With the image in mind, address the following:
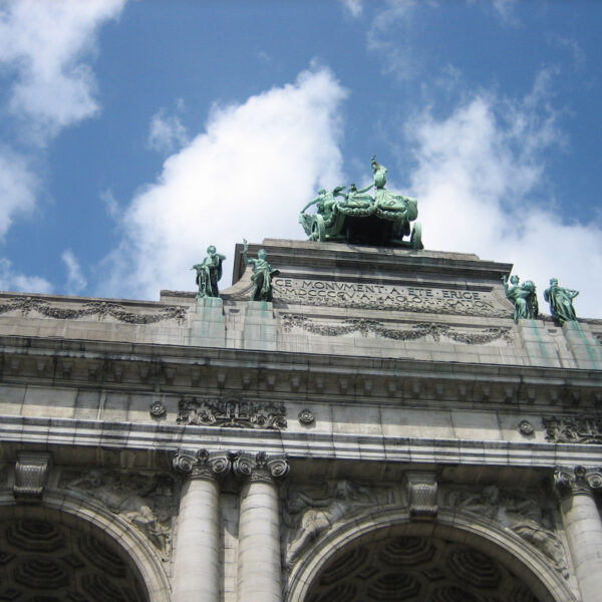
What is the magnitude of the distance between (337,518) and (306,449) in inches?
57.0

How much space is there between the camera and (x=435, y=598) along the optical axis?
72.1 ft

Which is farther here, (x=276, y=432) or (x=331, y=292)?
(x=331, y=292)

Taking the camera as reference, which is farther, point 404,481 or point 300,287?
point 300,287

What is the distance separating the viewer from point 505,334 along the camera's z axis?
77.6 ft

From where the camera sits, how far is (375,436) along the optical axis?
20469mm

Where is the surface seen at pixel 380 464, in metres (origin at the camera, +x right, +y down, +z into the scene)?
(1.58, 3.22, 20.25)

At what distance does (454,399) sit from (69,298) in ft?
28.5

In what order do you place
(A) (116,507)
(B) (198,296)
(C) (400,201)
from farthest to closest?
1. (C) (400,201)
2. (B) (198,296)
3. (A) (116,507)

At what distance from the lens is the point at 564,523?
20.3 metres

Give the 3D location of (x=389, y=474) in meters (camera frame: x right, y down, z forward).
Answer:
(1.77, 3.44, 20.41)

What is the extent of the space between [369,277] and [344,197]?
4.04 meters

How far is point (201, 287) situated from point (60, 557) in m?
6.68

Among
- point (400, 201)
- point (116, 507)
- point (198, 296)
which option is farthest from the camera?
point (400, 201)

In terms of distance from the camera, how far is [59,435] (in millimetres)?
19609

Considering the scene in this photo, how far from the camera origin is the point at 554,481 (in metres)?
20.5

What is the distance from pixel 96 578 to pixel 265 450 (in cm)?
444

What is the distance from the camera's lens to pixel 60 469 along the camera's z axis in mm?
19766

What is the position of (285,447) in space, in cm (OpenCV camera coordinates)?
(-31, 289, 2014)

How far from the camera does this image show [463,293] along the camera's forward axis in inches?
997

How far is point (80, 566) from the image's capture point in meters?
20.6

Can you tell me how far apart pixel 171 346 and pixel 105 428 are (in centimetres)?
214
